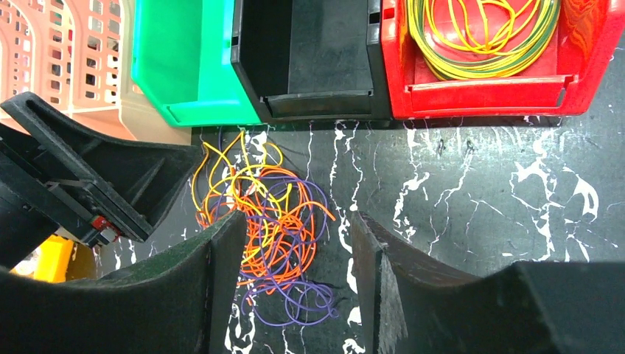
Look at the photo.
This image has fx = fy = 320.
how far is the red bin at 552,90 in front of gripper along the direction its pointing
8.3 centimetres from the fingertips.
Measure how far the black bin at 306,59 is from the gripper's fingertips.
Approximately 21.0 centimetres.
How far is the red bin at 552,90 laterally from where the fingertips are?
I'd say 15.6 centimetres to the right.
